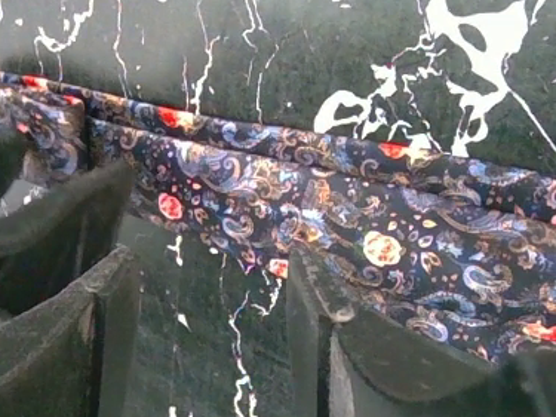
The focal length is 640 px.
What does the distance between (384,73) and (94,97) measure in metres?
0.127

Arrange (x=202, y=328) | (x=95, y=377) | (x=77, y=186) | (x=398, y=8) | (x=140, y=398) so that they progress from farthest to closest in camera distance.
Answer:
(x=140, y=398) → (x=202, y=328) → (x=77, y=186) → (x=398, y=8) → (x=95, y=377)

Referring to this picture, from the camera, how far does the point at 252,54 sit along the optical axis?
0.218 metres

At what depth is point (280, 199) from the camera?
217 mm

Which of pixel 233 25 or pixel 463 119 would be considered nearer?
pixel 463 119

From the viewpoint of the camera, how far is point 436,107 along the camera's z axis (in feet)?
0.623

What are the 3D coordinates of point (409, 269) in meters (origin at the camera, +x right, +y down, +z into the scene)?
(0.039, 0.018, 0.197)

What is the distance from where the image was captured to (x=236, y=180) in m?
0.224

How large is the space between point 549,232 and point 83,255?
148 mm

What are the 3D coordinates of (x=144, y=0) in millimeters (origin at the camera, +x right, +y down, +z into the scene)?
(-50, -78, 237)

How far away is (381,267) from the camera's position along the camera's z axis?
7.93 inches

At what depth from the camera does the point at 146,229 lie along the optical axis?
27.7 cm

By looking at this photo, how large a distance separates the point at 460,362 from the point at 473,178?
0.370 feet

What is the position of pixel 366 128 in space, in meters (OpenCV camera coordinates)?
(0.028, -0.025, 0.204)

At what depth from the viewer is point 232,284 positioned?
0.259m

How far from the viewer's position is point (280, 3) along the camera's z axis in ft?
0.678

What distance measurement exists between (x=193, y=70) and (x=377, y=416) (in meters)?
0.189

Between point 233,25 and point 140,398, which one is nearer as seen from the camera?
point 233,25

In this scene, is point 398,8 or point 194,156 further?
point 194,156

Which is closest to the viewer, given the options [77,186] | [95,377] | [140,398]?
[95,377]

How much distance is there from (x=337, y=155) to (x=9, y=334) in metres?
0.134

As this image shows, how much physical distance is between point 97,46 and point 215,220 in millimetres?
91

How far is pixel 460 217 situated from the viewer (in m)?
0.188
